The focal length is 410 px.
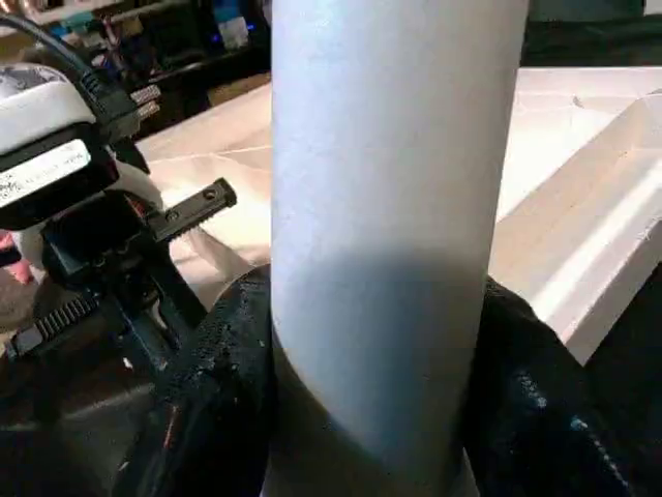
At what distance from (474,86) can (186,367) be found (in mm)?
63

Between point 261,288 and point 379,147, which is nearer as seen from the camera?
point 379,147

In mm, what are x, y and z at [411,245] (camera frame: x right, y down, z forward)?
(13, -1, 66)

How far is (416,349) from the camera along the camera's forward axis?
0.231 ft

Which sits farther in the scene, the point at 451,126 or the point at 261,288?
the point at 261,288

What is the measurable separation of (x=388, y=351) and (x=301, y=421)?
2.2 centimetres

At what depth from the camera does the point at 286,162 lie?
0.07 metres

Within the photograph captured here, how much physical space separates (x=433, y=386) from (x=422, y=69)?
2.10 inches

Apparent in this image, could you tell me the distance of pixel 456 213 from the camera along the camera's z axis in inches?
2.62

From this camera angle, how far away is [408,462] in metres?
0.08

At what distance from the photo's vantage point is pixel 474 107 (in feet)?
0.20

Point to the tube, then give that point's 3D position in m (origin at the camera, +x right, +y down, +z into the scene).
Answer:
(377,207), at (0.007, -0.007, 0.064)

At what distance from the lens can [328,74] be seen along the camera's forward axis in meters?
0.06

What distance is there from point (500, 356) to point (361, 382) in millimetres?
27

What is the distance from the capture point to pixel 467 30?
57mm

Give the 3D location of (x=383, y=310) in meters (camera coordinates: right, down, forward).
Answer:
(0.009, 0.010, 0.068)

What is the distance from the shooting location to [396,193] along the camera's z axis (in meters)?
0.06
